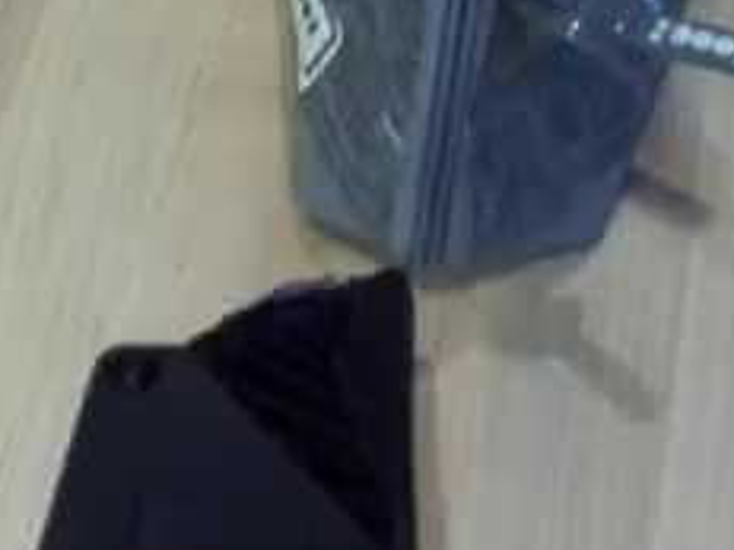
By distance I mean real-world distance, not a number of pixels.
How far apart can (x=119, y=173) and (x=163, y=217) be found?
0.018 meters

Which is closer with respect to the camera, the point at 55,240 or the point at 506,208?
the point at 506,208

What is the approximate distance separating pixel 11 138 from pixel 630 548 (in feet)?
0.618

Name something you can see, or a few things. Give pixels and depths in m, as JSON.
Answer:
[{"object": "bag", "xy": [490, 7], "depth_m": 0.214}]

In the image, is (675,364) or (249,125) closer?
(675,364)

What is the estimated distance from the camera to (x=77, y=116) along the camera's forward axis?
0.310 meters

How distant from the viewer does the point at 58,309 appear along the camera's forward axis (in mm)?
291

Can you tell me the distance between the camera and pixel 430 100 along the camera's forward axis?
0.723 ft

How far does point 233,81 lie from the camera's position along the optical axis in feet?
1.008

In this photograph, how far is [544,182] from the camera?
9.86 inches

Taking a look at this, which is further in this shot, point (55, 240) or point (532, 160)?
point (55, 240)

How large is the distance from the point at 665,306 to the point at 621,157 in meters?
0.037

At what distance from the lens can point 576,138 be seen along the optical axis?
0.249 meters

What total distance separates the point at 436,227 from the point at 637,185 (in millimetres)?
67

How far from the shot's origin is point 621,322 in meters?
0.270

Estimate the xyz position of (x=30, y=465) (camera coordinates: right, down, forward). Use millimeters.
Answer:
(-79, 44, 279)

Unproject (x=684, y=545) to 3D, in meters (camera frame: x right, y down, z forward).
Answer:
(0.069, 0.058, 0.252)

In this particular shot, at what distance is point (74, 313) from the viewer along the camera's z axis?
0.291 m
